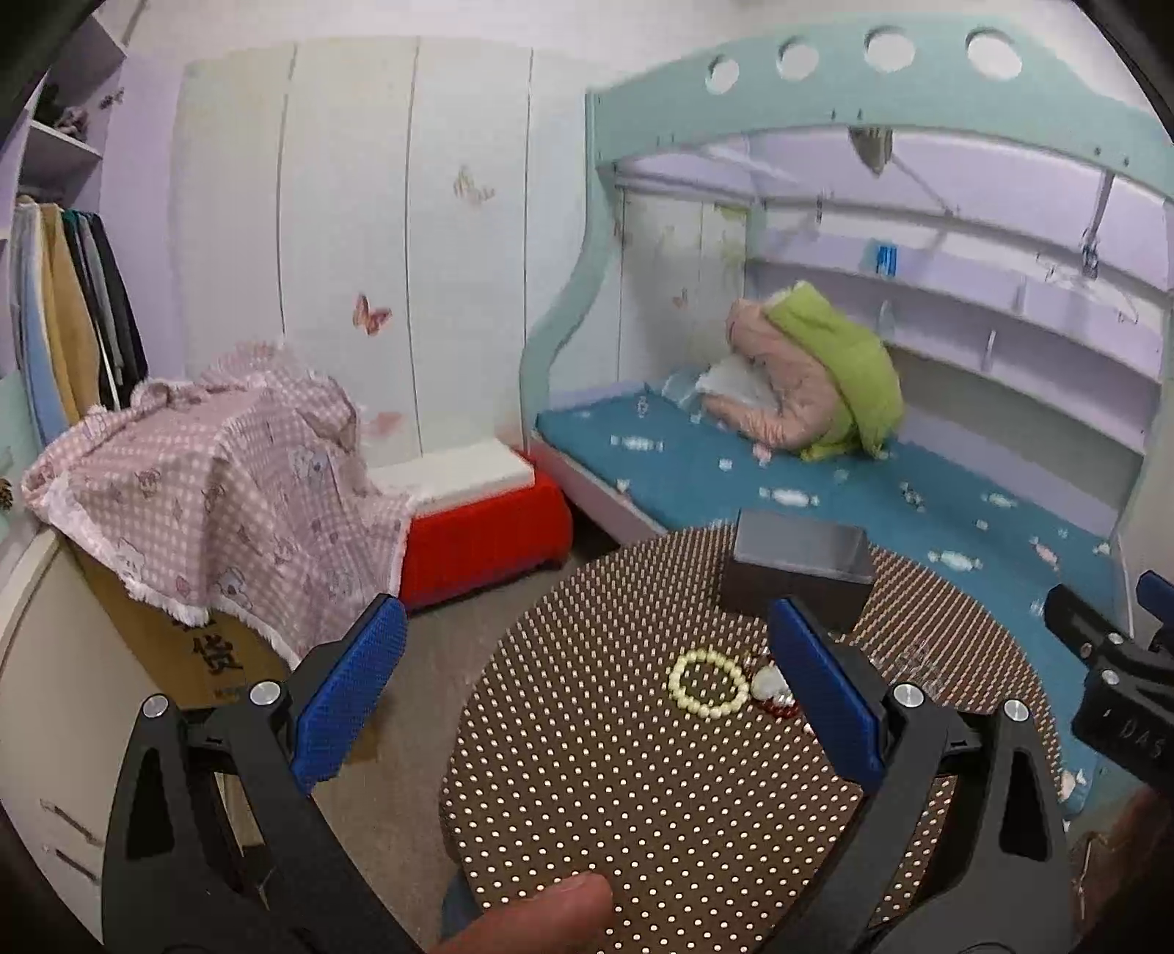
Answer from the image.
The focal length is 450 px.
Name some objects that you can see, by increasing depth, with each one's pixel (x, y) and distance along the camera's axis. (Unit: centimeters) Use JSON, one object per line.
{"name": "pale yellow bead bracelet", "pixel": [722, 662], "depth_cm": 35.2}
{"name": "dark gray box", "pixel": [828, 566], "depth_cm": 36.3}
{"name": "green blanket", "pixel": [858, 363], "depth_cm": 124.5}
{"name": "red storage ottoman", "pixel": [464, 549], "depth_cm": 127.7}
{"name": "blue box", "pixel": [886, 255], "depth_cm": 128.8}

